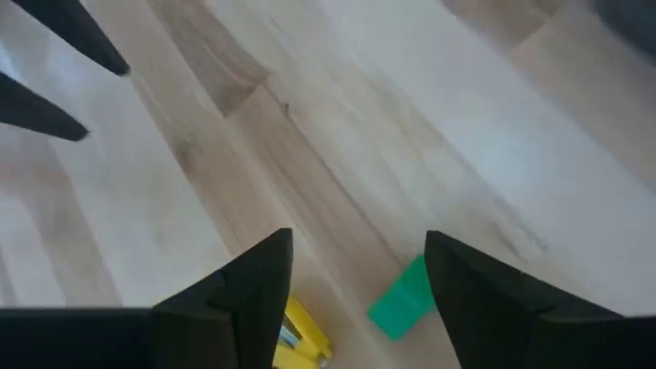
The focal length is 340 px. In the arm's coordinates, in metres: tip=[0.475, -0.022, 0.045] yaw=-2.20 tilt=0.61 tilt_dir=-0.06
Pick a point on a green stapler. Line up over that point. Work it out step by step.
Green stapler: pixel (403, 300)
Where the gripper would land: (393, 239)
Offset right in the image ≈ 0.008 m
Offset up in the image ≈ -0.024 m
Image right, in the arm's axes = (cos(yaw), sin(yaw)) = (cos(-2.20), sin(-2.20)) = (-0.589, -0.808)
Image up, in the arm's axes = (-sin(yaw), cos(yaw)) = (0.808, -0.589)
Move = offset right × image right + offset up × image up = 0.008 × (-0.589, -0.808) + (-0.024) × (0.808, -0.589) = (-0.024, 0.008) m
Target = tip + move = (0.475, -0.022) + (-0.024, 0.008) = (0.451, -0.014) m
Distance to move = √((-0.024)² + 0.008²) = 0.025 m
Lined up to begin with (within 0.02 m)? 0.025 ≥ 0.02, so no
